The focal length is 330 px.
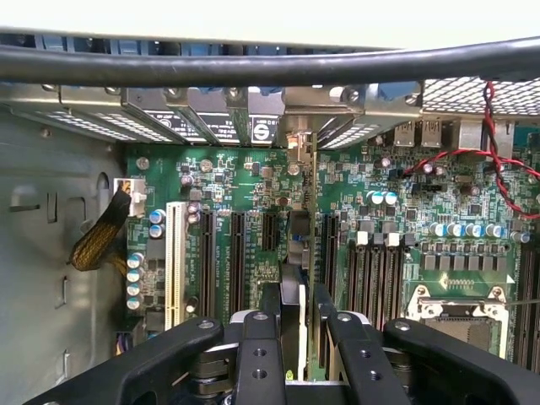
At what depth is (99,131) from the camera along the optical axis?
16.4 centimetres

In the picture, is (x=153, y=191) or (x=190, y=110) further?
(x=153, y=191)

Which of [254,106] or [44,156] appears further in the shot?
[44,156]

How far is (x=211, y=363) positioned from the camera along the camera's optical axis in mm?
97

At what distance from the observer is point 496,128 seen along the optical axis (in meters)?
0.198

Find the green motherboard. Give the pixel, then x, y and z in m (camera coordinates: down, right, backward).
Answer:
(228, 168), at (-0.025, -0.028, -0.223)

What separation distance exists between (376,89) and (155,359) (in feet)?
0.348

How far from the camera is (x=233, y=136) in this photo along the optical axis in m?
0.191

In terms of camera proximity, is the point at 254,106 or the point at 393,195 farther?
the point at 393,195

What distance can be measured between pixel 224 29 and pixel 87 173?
0.149 meters

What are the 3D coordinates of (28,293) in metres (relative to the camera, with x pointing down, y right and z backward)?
(0.037, -0.103, -0.140)

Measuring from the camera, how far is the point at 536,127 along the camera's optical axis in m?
0.218

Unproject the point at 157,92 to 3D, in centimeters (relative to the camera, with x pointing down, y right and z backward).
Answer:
(-3.8, -3.7, -11.0)

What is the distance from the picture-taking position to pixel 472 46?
0.072 metres

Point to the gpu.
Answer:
[300,232]

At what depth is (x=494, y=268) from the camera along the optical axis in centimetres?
22.8

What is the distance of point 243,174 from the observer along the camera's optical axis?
0.224 meters

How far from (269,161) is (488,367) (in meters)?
0.168

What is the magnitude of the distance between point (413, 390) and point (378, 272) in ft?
0.439
